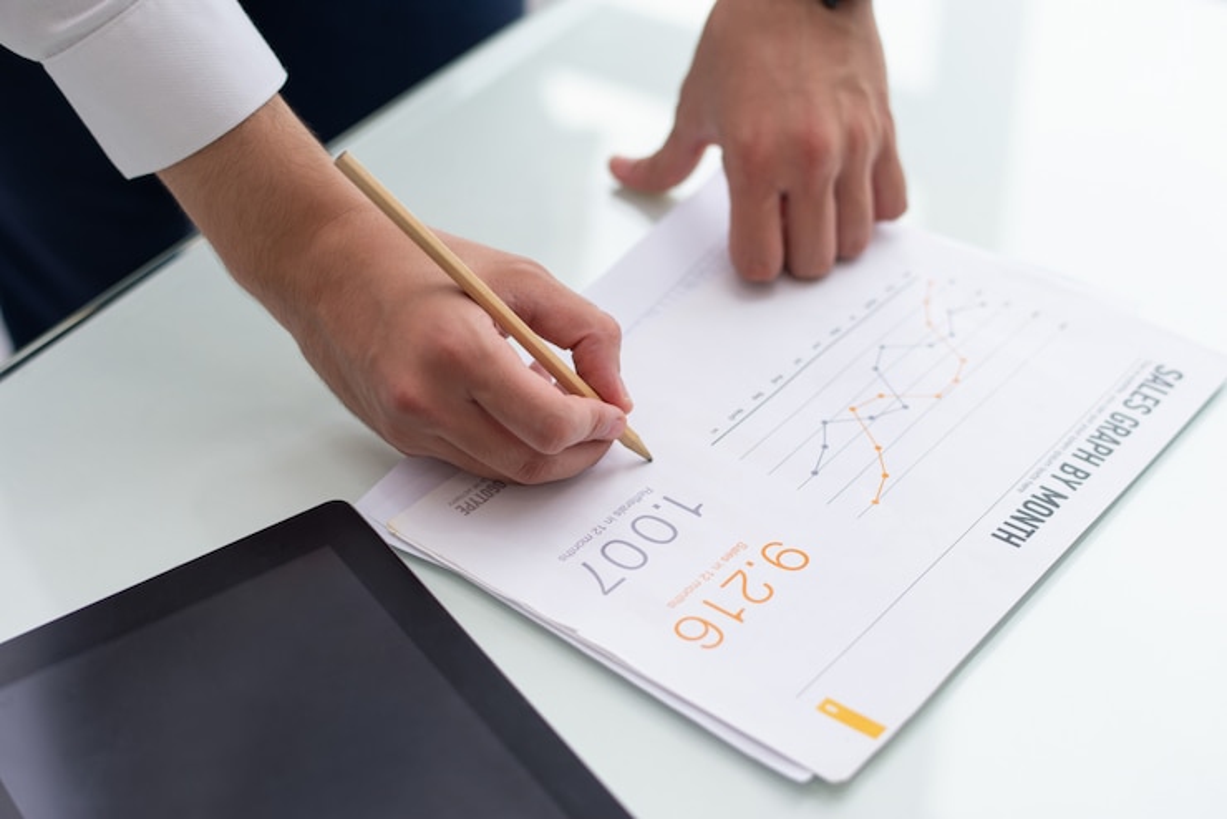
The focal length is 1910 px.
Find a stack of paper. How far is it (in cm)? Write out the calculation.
Position in the image: (818, 478)
Edge pixels: (400, 544), (1222, 358)
Apparent span = sqrt((1222 - 400)^2 + (544 - 358)^2) = 843 px
Actual span ≈ 28.9 cm
Depth = focal length * actual span / apparent span = 1910 * 28.9 / 843 = 65.5 cm
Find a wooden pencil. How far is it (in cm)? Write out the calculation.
Position in the image: (473, 285)
Edge pixels: (340, 156), (649, 458)
Apparent span = sqrt((649 - 340)^2 + (458 - 156)^2) = 432 px
Actual span ≈ 14.6 cm
Depth = focal length * actual span / apparent span = 1910 * 14.6 / 432 = 64.6 cm
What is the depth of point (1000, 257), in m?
0.74
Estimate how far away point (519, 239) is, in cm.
77.7
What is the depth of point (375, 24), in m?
0.96
